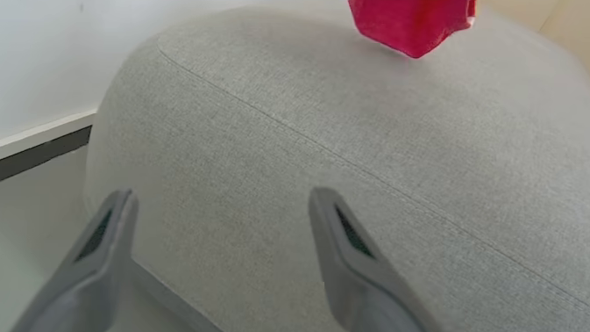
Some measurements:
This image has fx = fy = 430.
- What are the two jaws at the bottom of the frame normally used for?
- Gripping and picking up objects
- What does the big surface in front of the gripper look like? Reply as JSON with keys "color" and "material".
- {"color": "grey", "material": "fabric"}
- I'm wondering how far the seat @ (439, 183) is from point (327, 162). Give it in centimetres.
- 8.5 centimeters
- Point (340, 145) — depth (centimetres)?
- 35.7 centimeters
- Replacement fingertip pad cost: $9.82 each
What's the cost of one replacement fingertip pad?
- A replacement fingertip pad costs $9.82.
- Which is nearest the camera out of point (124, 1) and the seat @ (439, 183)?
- the seat @ (439, 183)
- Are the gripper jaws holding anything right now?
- No, there's nothing between the jaws.
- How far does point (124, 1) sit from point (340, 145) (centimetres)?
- 47.8 centimeters
